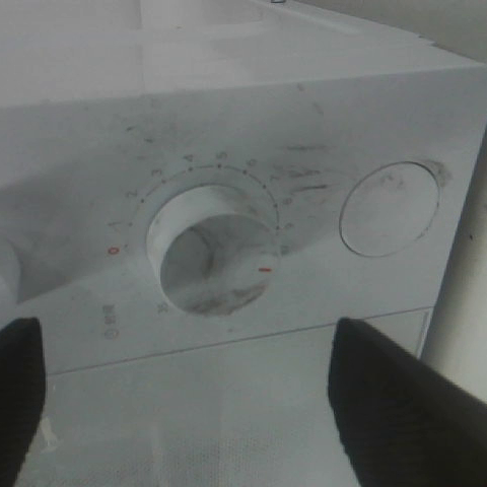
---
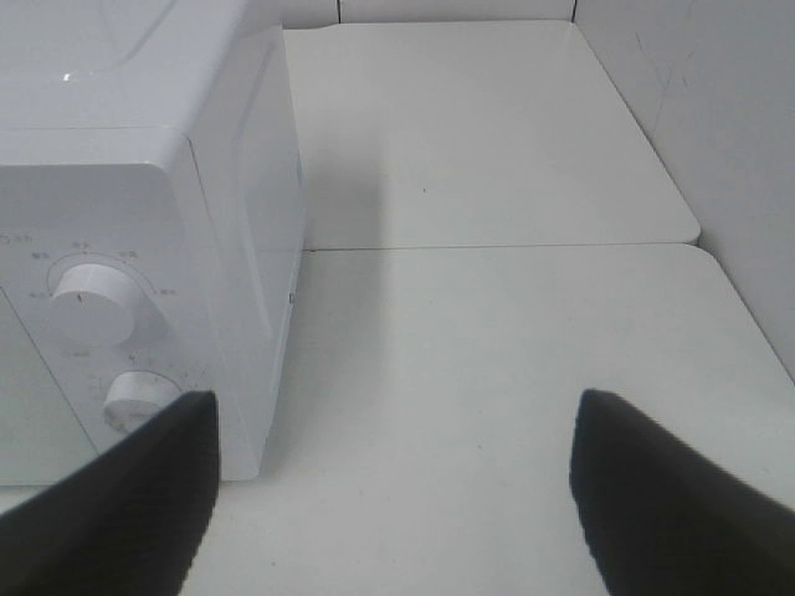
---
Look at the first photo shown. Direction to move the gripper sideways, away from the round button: left.
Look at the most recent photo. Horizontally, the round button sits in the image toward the left.
